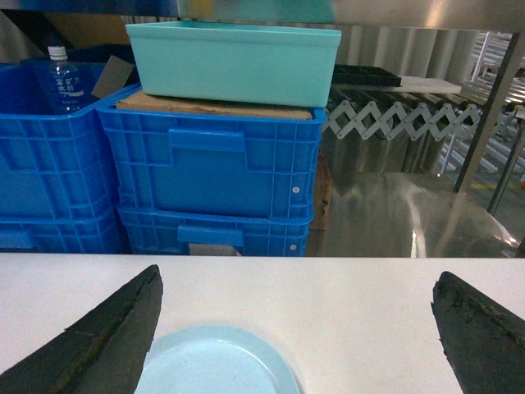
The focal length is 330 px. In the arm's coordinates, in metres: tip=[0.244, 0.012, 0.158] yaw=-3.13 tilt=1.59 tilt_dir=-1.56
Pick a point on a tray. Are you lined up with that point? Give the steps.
Tray: pixel (217, 361)
Spot straight below the gripper: below the picture
Error right in the picture ≈ -0.056 m
Error up in the picture ≈ 0.147 m
Picture right, in the arm's axes = (cos(yaw), sin(yaw)) = (cos(-3.13), sin(-3.13)) = (-1.000, -0.012)
Picture up, in the arm's axes = (-sin(yaw), cos(yaw)) = (0.012, -1.000)
Move = error right × picture right + error up × picture up = -0.056 × (-1.000, -0.012) + 0.147 × (0.012, -1.000) = (0.058, -0.146) m
Goal = tip + move = (0.244, 0.012) + (0.058, -0.146) = (0.302, -0.134) m
Length of the move = √(0.058² + (-0.146)²) = 0.157 m
Lined up (within 0.02 m)? 0.157 ≥ 0.02, so no
